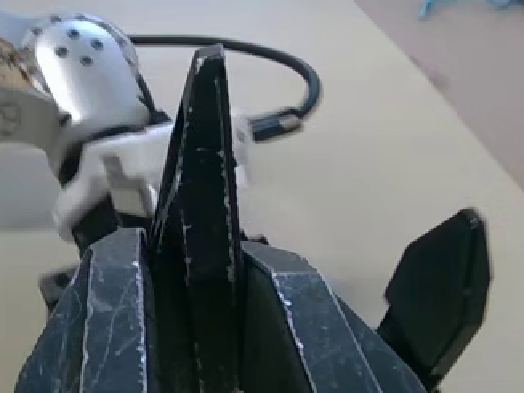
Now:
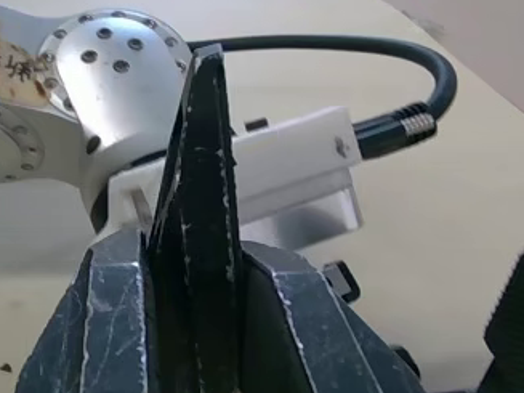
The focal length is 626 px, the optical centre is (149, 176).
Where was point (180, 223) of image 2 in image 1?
on the gripper
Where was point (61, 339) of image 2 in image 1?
on the gripper
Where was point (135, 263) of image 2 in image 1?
on the gripper
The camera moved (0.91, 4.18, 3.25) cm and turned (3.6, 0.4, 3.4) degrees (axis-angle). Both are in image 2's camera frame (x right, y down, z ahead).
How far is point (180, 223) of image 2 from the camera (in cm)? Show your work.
Match in image 1: it moves with the camera, so can't triangulate
Depth by eye ~ 8.4 cm
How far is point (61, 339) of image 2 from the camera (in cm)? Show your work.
Match in image 1: it moves with the camera, so can't triangulate
Depth by eye ~ 6.8 cm
